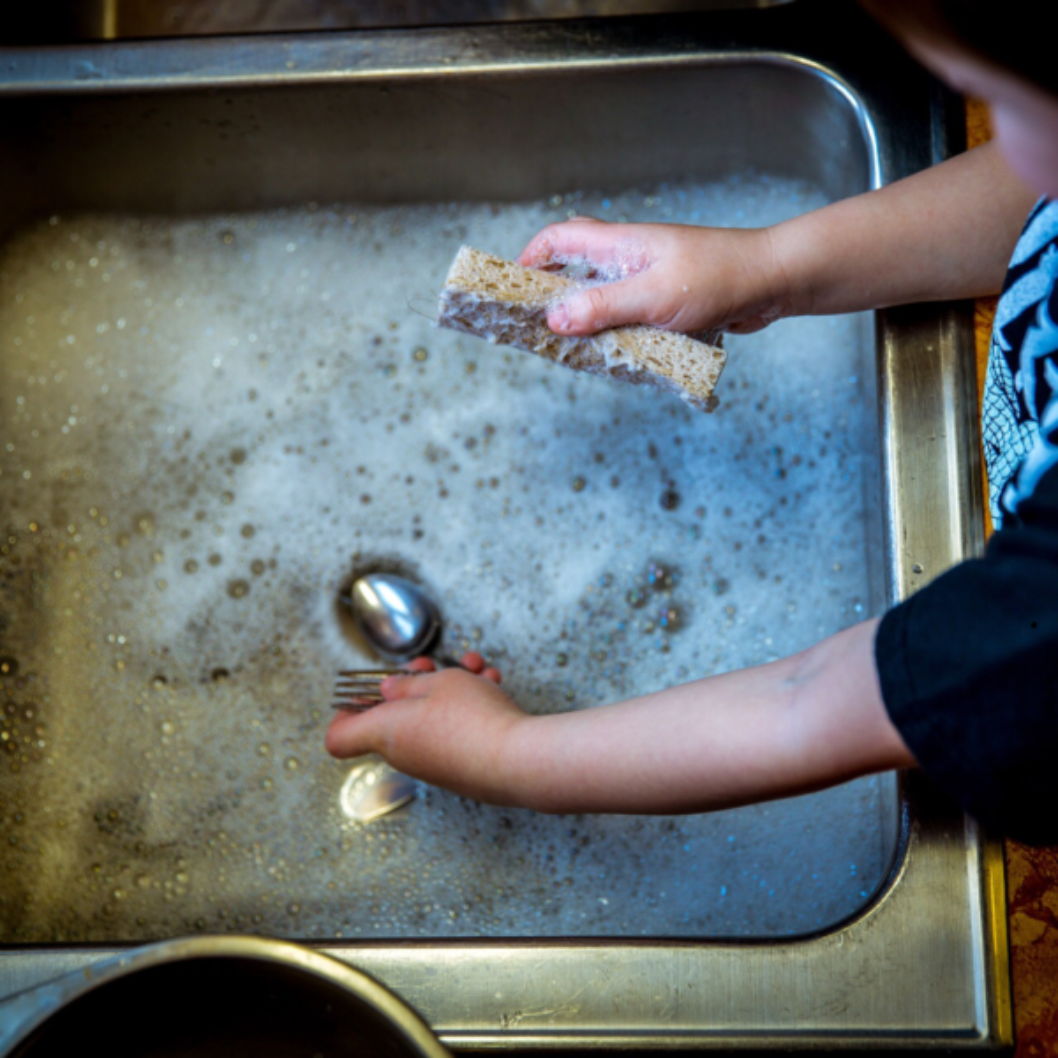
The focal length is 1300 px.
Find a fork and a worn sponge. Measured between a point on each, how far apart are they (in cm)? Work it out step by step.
Fork: at (362, 688), depth ~ 59.2 cm
Worn sponge: at (603, 353), depth ~ 51.4 cm
Gap in the image plane ~ 17.6 cm
Depth gap = 59.2 - 51.4 = 7.8 cm
Distance = sqrt(gap in the image plane**2 + depth gap**2) = sqrt(17.6**2 + 7.8**2) = 19.3 cm
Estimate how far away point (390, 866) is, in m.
0.57
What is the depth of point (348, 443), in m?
0.63
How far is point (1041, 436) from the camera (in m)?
0.46
